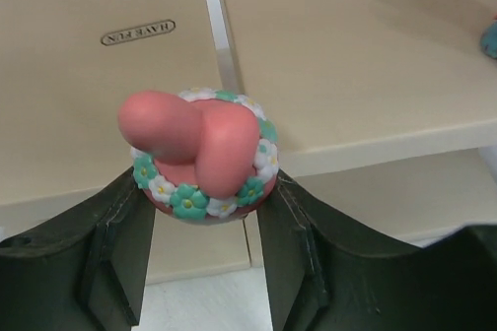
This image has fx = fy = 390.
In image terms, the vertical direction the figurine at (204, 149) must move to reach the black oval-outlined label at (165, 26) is up.
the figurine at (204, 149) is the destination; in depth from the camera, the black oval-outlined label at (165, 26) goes closer
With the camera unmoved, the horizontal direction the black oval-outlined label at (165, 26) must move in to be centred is right.
